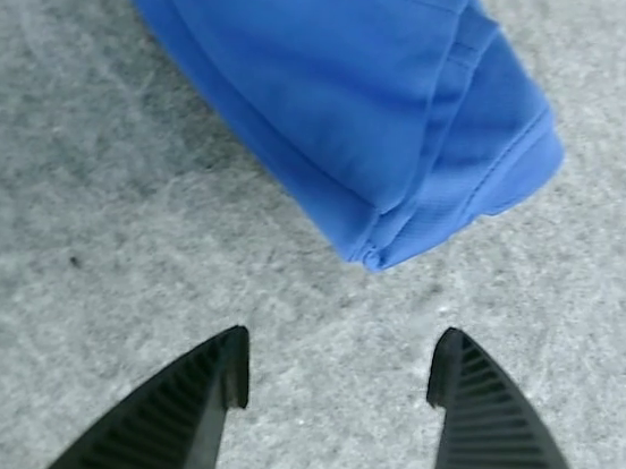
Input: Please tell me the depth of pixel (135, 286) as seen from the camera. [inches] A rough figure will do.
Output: Roughly 7 inches from the viewpoint.
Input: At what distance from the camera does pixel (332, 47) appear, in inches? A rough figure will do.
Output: 7 inches from the camera.
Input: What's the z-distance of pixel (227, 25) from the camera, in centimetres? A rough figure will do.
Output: It's 17 centimetres away.
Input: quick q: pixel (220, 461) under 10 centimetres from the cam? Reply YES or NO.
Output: NO
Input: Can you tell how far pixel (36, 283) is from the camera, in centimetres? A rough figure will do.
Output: I'd say 17 centimetres.
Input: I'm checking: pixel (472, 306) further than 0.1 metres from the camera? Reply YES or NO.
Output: YES
